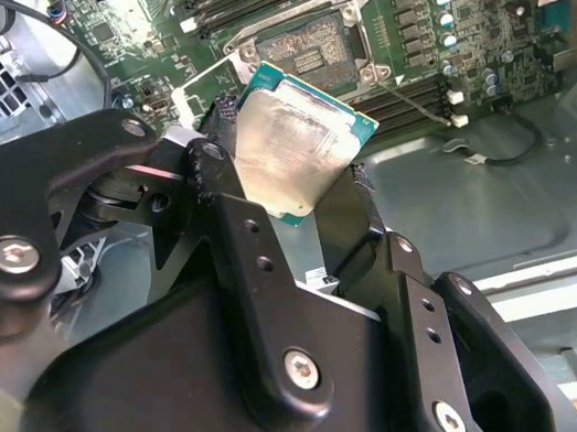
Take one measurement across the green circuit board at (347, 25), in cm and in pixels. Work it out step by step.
Real size ~ 32.4 cm
Opposite edges: (70, 25), (567, 25)
Size in the image = 567 - 70 = 497 px
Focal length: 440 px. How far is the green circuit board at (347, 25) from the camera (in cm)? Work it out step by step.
Distance from the camera = focal length * real size / size in the image = 440 * 32.4 / 497 = 28.7 cm
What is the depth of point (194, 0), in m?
0.275
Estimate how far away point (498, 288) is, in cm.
21.8
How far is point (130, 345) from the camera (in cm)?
6.0
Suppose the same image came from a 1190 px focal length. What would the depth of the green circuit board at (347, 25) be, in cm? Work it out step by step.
Distance from the camera = focal length * real size / size in the image = 1190 * 32.4 / 497 = 77.6 cm
